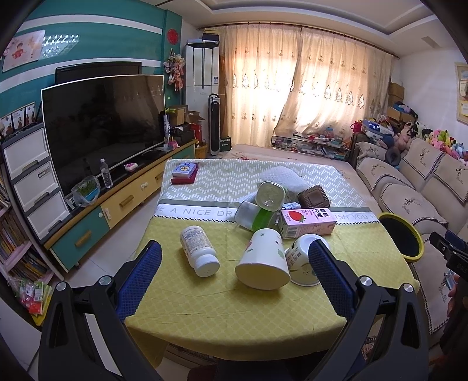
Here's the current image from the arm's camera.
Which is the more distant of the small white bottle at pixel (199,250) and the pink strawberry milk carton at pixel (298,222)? the pink strawberry milk carton
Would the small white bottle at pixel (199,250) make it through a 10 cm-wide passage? yes
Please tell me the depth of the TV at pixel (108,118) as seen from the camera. approx. 121.2 cm
